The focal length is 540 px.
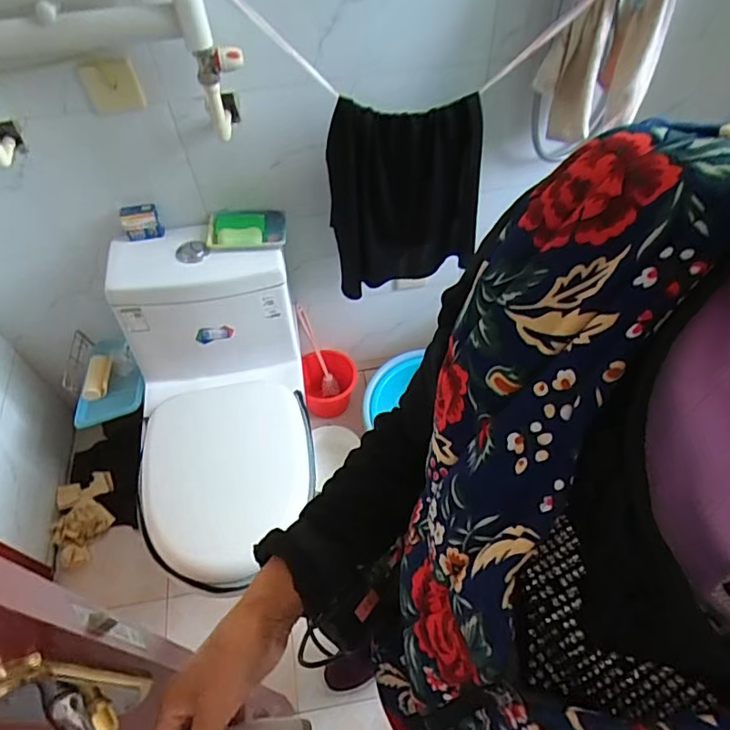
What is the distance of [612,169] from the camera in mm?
215

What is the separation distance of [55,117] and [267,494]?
0.791 m

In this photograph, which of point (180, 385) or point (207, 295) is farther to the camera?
point (180, 385)

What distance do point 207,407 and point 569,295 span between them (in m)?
0.995

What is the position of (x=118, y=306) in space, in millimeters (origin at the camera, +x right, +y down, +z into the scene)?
(-484, -115, 1066)

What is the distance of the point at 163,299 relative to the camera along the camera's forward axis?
106.1cm

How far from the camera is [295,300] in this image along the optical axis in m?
1.343

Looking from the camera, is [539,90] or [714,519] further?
[539,90]

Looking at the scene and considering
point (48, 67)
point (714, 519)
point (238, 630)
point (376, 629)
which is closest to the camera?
point (714, 519)

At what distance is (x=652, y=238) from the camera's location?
0.648ft

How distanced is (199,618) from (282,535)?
3.312 feet

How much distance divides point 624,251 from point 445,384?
0.100m

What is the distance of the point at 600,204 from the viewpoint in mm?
212

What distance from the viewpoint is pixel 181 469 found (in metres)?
1.057

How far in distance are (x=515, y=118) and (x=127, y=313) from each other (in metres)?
0.856

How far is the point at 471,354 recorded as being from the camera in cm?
24.6

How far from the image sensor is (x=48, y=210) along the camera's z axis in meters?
1.098

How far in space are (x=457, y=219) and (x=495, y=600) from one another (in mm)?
1024

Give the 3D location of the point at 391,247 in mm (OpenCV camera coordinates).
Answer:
(56, -247, 1135)

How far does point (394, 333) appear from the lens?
1.533 m

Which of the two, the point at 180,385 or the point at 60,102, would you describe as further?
the point at 180,385

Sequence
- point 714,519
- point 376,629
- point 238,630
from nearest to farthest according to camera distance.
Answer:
point 714,519
point 238,630
point 376,629

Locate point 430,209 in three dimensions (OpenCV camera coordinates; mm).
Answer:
(132, -316, 1104)
